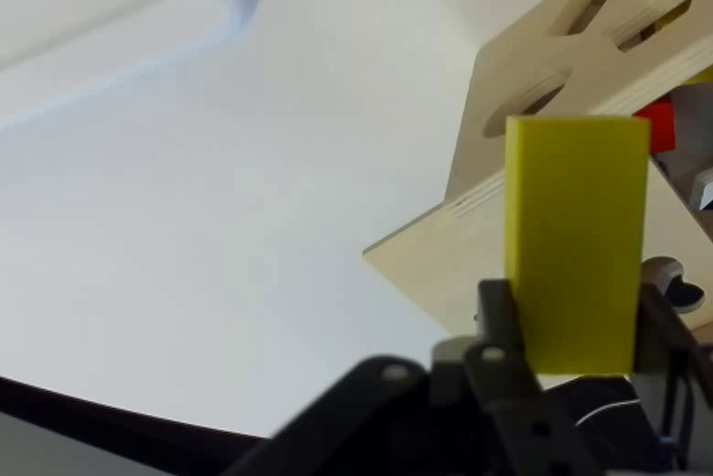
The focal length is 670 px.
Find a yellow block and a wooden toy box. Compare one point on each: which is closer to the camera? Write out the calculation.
Yellow block: pixel (574, 158), depth ≈ 15.0 cm
Wooden toy box: pixel (579, 62), depth ≈ 27.4 cm
Depths: 15.0 < 27.4
Answer: yellow block
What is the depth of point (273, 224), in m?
0.483
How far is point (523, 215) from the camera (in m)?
0.153
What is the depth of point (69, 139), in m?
0.457
